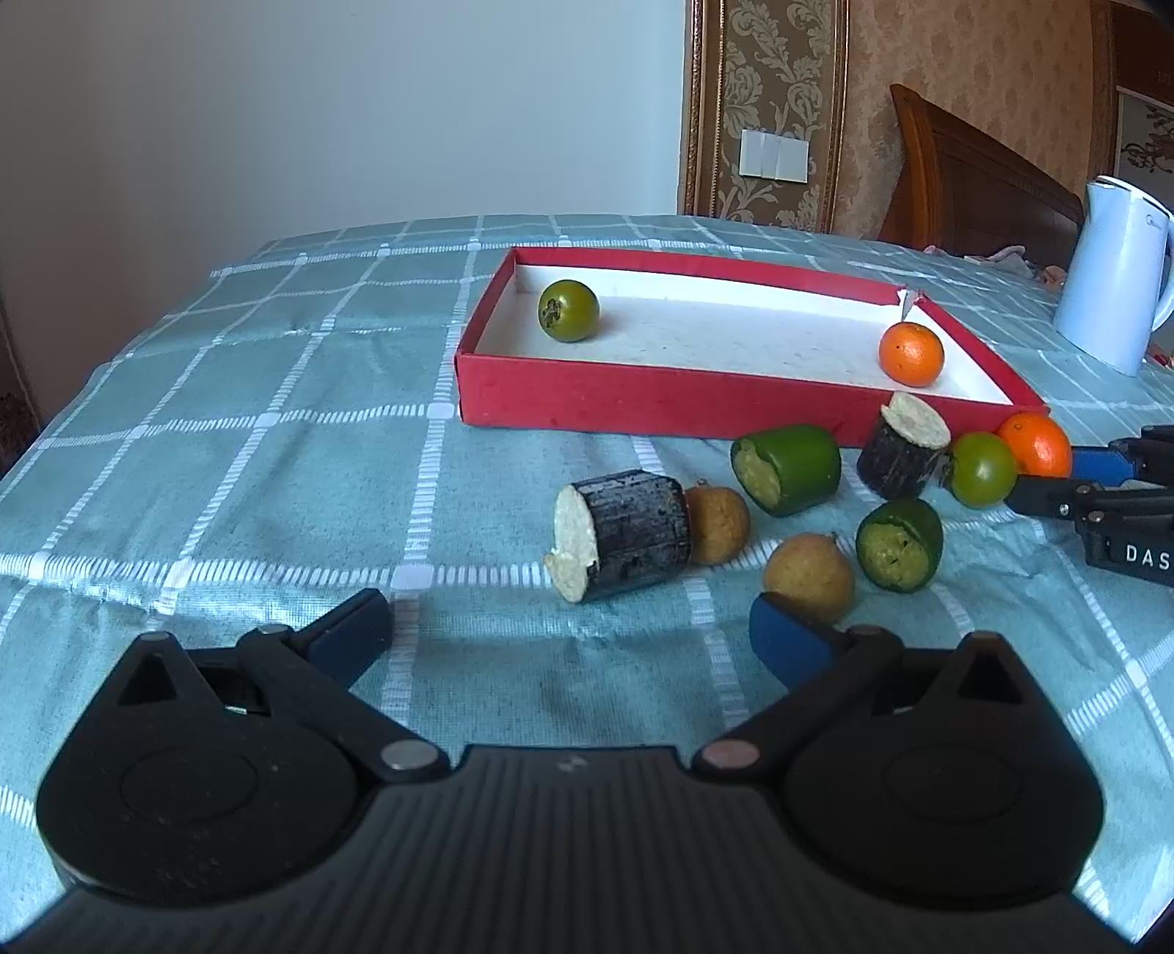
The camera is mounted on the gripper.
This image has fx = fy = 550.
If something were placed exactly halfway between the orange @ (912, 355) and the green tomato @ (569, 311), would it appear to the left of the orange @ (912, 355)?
yes

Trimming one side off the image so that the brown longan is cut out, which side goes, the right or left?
right

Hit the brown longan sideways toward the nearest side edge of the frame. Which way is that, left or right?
right

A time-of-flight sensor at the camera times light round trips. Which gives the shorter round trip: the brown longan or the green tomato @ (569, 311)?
the brown longan

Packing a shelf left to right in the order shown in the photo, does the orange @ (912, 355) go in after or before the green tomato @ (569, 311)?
after

